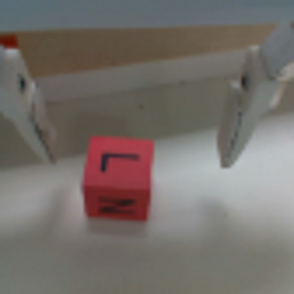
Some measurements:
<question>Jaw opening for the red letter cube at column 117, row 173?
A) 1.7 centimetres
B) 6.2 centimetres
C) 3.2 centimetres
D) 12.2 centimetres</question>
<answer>C</answer>
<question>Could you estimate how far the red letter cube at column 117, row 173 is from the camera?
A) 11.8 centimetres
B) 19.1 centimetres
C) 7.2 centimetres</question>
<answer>B</answer>
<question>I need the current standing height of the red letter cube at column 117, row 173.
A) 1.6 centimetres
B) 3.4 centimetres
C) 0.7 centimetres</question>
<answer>B</answer>
